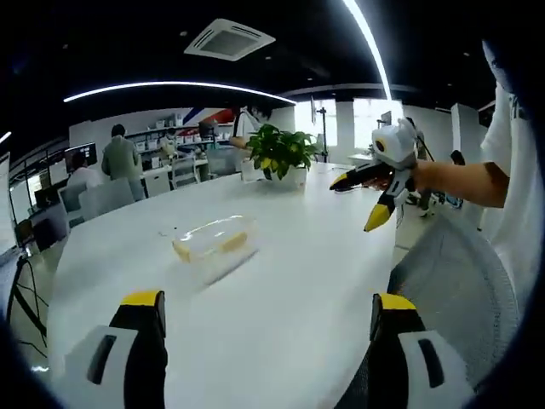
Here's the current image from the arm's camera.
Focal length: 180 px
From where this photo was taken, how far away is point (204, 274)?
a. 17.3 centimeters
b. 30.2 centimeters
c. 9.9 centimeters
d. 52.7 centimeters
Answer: b
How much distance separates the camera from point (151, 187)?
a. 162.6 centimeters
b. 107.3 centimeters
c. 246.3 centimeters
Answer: c
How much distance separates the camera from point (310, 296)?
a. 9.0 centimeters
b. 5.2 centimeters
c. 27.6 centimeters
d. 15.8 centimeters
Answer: c
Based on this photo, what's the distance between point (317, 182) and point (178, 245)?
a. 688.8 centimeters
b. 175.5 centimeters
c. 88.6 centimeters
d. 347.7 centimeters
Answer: c
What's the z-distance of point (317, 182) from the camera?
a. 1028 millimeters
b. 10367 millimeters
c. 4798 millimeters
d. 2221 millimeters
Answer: a
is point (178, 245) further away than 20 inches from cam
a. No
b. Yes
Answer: a
